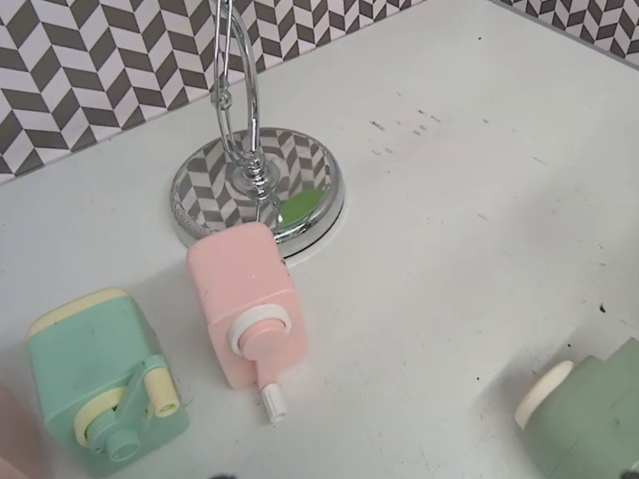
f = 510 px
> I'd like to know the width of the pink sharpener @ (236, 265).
roughly 5.4cm
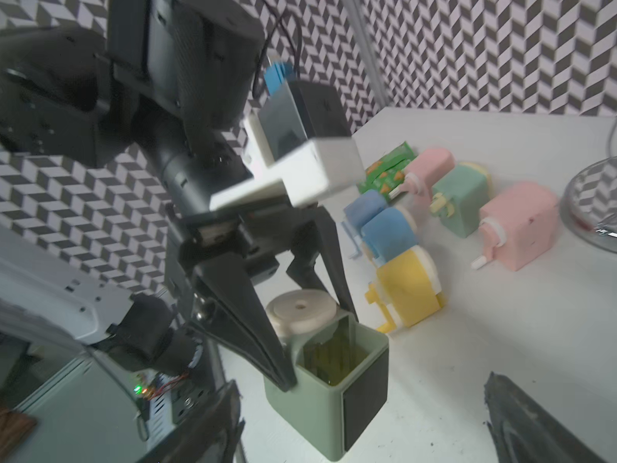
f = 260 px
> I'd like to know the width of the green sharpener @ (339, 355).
roughly 6.5cm
